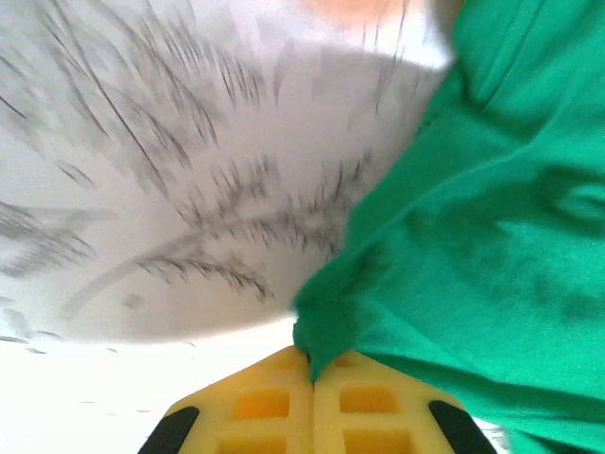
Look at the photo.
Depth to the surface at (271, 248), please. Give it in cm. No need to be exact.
about 10 cm
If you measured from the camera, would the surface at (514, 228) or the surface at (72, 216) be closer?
the surface at (72, 216)
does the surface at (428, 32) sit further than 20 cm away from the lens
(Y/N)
N
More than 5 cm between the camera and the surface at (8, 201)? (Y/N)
Y
